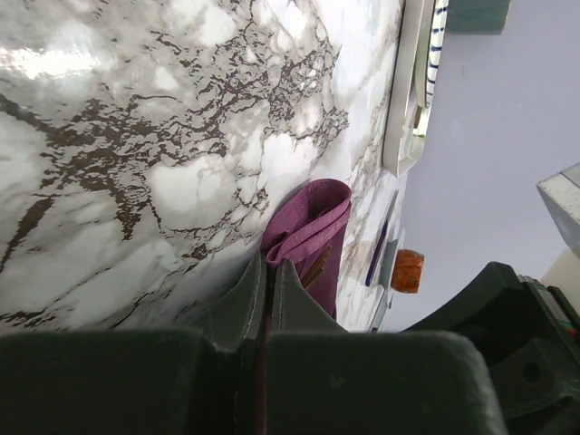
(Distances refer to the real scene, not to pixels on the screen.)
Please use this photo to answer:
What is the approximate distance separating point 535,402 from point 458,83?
0.752 metres

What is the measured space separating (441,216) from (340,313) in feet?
1.781

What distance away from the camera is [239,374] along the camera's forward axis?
1.97 inches

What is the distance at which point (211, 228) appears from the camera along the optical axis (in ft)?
0.381

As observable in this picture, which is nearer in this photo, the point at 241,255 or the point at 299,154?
the point at 241,255

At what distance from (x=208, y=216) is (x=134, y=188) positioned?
0.032 metres

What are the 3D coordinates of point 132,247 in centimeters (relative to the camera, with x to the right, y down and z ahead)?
(-3.9, 0.6, 8.6)

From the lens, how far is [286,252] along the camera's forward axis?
0.501ft

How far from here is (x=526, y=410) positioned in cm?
12.5

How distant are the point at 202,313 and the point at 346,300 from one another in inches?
10.74

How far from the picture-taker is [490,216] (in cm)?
76.8

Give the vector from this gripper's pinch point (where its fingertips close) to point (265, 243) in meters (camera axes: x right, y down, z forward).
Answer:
(-0.005, -0.009, 0.006)

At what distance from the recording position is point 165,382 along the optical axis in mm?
31

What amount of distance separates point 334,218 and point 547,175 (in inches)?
28.77

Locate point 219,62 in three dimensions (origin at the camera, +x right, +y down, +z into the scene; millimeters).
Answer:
(-21, -46, 103)

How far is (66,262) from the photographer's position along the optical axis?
71mm

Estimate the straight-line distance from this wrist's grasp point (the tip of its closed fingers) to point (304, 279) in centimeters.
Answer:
2.5

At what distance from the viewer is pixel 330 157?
8.70 inches

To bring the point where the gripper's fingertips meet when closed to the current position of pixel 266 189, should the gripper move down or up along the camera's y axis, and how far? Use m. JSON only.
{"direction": "up", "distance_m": 0.032}

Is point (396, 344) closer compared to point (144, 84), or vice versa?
point (396, 344)

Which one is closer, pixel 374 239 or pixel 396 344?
pixel 396 344

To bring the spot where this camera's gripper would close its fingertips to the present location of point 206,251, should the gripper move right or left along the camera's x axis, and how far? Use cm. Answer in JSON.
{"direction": "left", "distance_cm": 2.2}

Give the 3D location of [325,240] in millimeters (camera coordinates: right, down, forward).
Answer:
(17, 9, 178)

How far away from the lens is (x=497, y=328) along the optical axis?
17.4cm

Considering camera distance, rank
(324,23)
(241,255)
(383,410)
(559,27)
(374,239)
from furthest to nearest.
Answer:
(559,27), (374,239), (324,23), (241,255), (383,410)

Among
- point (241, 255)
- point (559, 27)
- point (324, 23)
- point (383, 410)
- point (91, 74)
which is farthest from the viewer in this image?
point (559, 27)

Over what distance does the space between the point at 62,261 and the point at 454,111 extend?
2.689 feet
